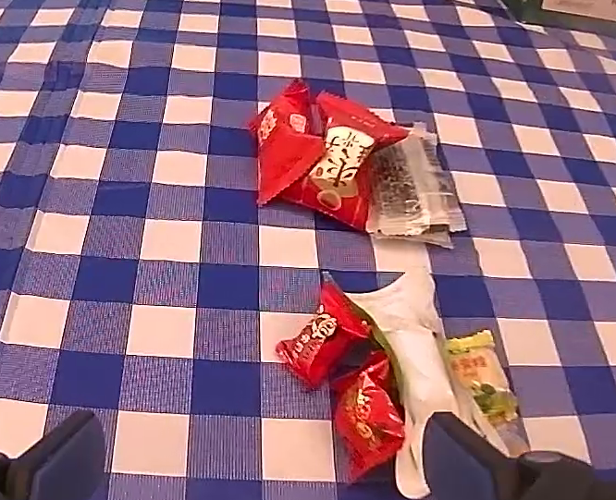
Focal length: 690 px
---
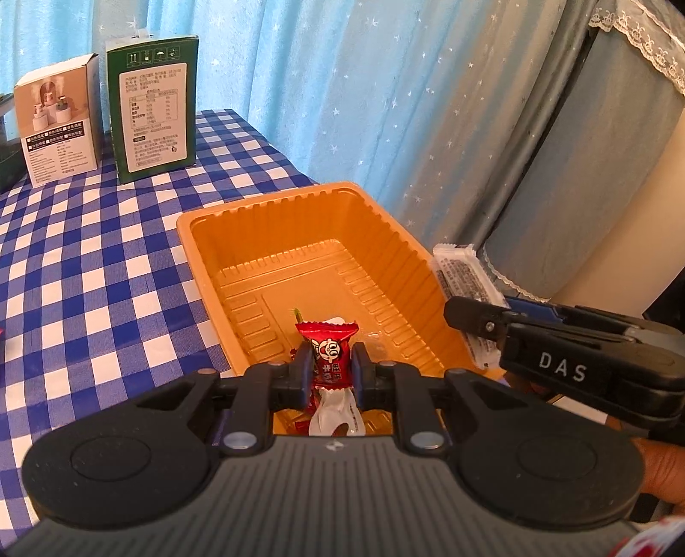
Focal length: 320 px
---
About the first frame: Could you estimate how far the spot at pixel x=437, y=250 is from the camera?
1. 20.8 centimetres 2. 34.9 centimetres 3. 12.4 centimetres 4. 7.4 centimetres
2.
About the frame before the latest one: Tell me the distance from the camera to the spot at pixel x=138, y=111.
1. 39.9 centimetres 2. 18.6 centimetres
1.
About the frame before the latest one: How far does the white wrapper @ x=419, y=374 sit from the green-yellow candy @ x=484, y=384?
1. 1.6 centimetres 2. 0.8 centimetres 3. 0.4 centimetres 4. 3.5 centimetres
4.
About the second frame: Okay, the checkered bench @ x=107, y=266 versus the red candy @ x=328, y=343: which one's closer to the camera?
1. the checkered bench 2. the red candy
2.
